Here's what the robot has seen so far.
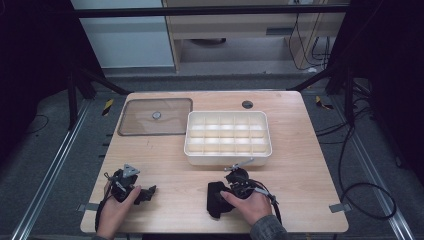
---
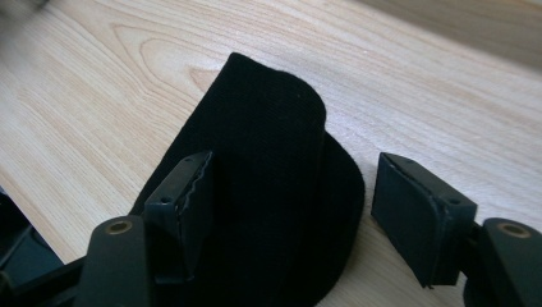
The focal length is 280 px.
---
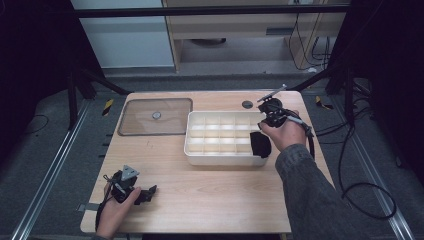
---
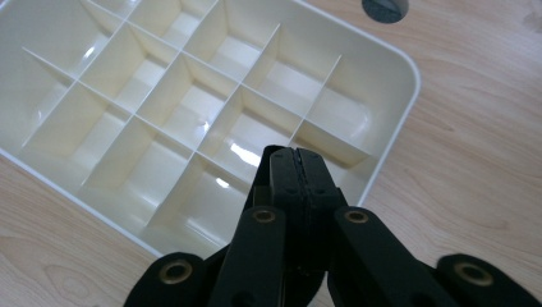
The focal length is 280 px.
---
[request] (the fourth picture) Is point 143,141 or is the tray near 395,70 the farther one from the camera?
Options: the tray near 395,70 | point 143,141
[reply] point 143,141
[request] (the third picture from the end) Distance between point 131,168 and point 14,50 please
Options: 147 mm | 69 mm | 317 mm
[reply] 147 mm
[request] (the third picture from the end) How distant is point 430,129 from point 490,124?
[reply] 21 mm.
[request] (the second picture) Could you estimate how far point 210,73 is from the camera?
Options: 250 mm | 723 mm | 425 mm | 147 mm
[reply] 147 mm
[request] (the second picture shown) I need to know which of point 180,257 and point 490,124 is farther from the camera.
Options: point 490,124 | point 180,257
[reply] point 490,124
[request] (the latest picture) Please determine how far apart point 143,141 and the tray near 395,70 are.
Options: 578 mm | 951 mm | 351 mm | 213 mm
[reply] 213 mm
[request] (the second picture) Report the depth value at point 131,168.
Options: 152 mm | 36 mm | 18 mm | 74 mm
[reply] 152 mm
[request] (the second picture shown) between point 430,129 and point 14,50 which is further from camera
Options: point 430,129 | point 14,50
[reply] point 14,50
